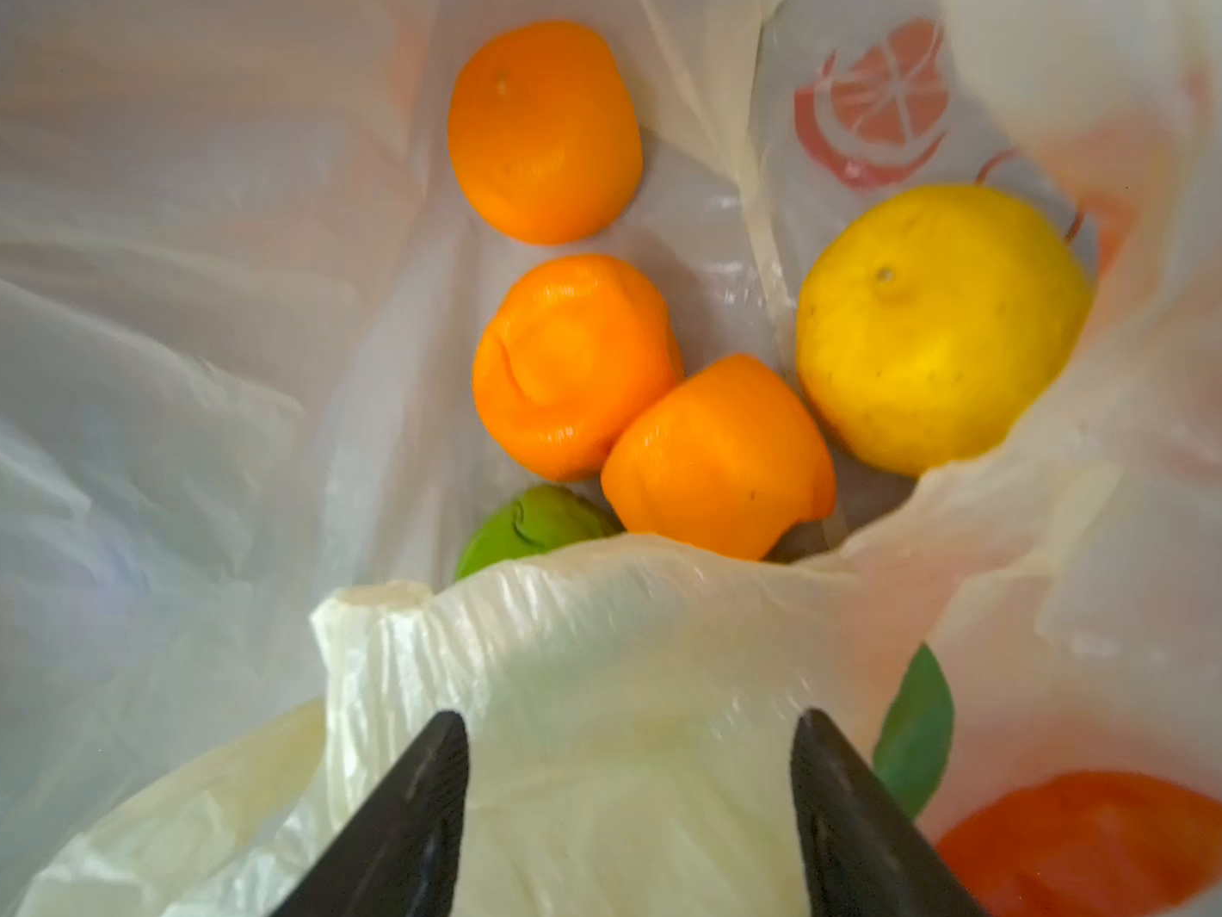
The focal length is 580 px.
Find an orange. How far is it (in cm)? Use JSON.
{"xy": [541, 118], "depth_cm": 19.7}
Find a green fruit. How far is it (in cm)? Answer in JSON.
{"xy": [547, 520], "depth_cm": 18.3}
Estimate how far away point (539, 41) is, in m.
0.199
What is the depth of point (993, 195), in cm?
14.5
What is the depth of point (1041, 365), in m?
0.130
